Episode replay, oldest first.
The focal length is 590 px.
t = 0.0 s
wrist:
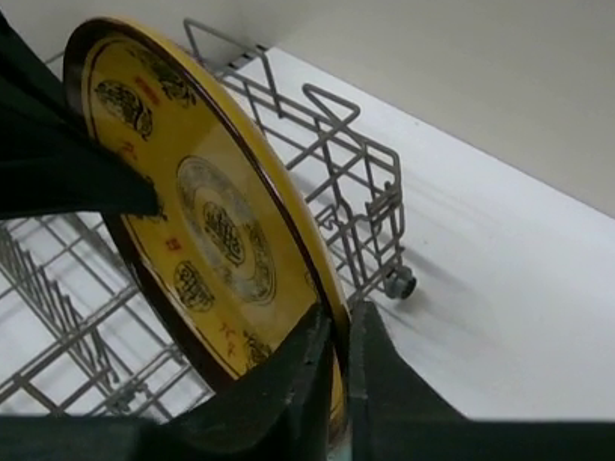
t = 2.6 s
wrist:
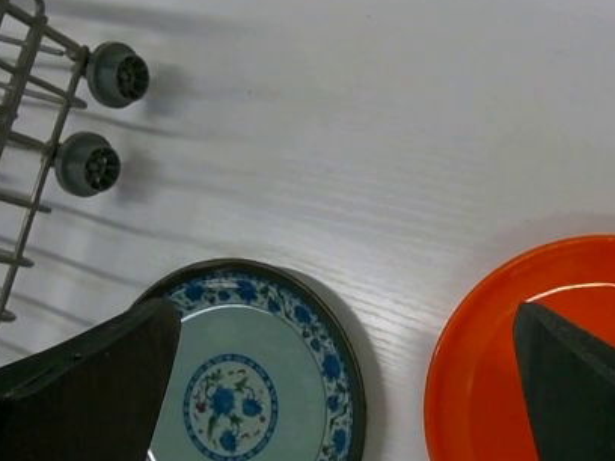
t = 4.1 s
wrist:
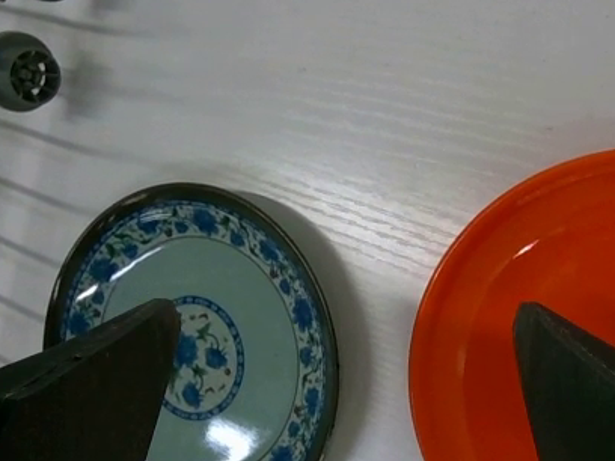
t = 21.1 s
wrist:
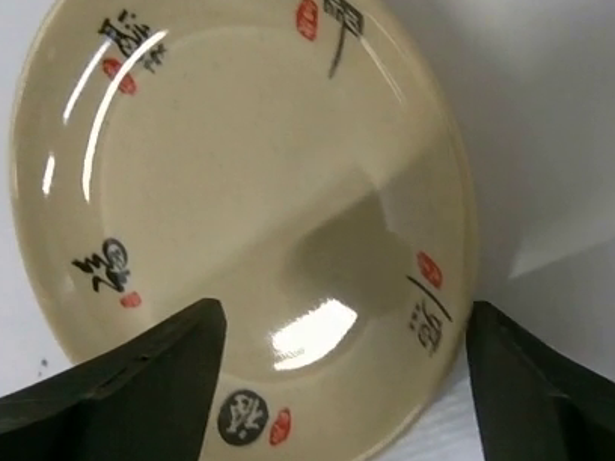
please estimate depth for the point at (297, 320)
0.172 m
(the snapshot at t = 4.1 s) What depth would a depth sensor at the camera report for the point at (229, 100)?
0.263 m
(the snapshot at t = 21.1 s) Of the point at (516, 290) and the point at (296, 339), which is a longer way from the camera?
the point at (296, 339)
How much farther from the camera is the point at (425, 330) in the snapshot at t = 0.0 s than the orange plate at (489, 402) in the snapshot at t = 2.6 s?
0.317 m
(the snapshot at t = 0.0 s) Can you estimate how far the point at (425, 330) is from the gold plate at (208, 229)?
0.397 m
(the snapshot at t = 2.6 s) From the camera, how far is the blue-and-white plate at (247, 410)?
0.300 m
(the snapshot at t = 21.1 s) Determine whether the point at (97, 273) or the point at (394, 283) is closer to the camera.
the point at (394, 283)
